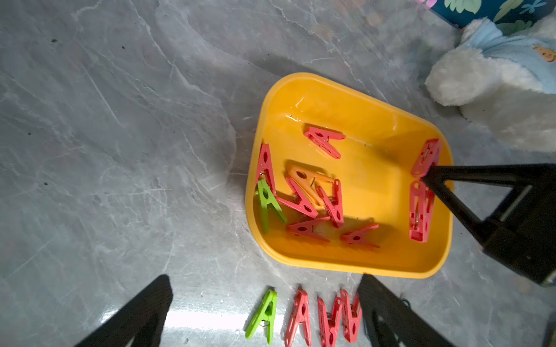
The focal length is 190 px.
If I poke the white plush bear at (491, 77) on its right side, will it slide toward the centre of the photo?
yes
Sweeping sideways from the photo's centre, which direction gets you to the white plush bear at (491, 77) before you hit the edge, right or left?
right
